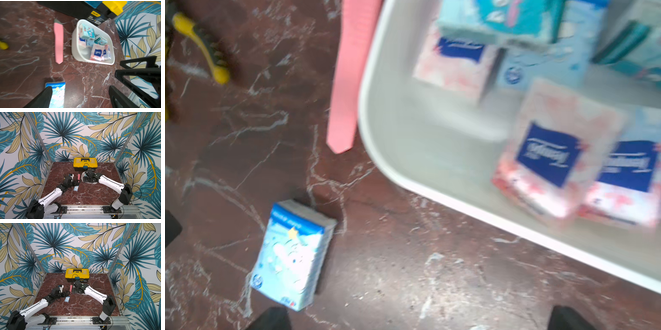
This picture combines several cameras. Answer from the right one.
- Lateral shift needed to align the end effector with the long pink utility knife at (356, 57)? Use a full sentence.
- The side-to-side move that centers the gripper on the long pink utility knife at (356, 57) is 2.1 in to the left.
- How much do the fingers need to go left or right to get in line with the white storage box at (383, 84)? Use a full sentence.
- The left/right gap between the gripper fingers and the white storage box at (383, 84) measures 1.0 in to the left.
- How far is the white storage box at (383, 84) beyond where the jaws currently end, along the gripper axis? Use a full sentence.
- Projected onto the approach axis, the distance from the fingertips to the white storage box at (383, 84) comes to 5.5 in.
